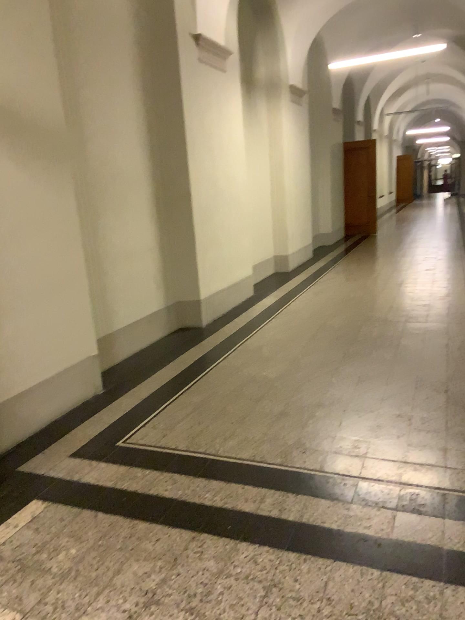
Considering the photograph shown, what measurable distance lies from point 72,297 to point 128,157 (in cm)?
172

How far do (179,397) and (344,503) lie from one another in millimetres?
1670

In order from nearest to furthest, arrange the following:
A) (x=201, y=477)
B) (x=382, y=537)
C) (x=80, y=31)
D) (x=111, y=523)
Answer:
(x=382, y=537)
(x=111, y=523)
(x=201, y=477)
(x=80, y=31)

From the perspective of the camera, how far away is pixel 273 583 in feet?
6.39

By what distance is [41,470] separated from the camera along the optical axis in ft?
9.47

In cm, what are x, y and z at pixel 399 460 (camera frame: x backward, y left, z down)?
(-274, -88, 81)

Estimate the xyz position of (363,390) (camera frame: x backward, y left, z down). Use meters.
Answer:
(-3.69, -0.93, 0.59)

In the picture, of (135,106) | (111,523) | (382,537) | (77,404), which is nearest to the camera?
(382,537)

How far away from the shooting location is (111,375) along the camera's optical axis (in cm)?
434

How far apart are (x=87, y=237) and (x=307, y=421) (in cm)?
236

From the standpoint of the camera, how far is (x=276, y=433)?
10.3 ft

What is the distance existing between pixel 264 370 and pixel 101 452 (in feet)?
5.25

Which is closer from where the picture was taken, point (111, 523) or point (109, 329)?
point (111, 523)

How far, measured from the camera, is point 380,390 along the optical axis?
3.67m

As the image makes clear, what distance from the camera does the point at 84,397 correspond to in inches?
153

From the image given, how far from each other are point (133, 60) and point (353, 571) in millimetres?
4565

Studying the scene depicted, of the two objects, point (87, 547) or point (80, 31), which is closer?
point (87, 547)

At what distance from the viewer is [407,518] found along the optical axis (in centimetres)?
227

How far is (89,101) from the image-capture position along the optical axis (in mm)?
4242

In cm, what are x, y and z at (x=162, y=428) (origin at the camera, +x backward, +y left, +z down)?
(-329, 45, 77)

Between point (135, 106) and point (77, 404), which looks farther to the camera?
point (135, 106)

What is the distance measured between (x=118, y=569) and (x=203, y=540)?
14.4 inches

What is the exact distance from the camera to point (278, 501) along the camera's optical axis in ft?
8.04
